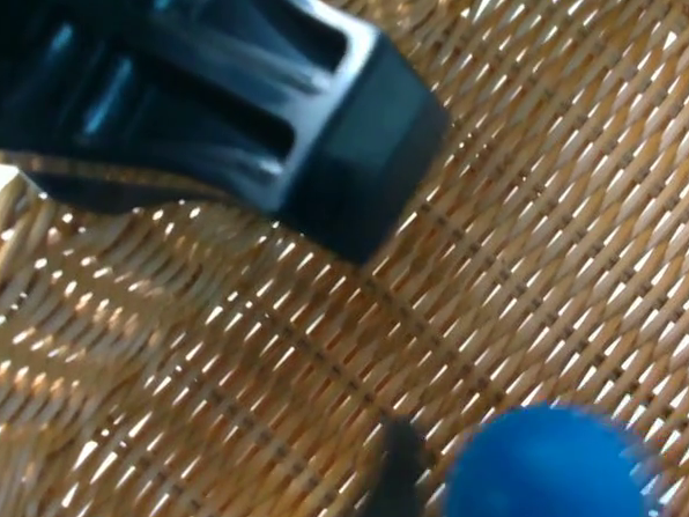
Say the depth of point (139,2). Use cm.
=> 9.1 cm
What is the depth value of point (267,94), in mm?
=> 84 mm
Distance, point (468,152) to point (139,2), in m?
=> 0.135 m
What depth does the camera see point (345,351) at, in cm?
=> 20.0 cm
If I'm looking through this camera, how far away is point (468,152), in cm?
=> 21.0 cm
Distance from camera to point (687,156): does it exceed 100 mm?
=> yes
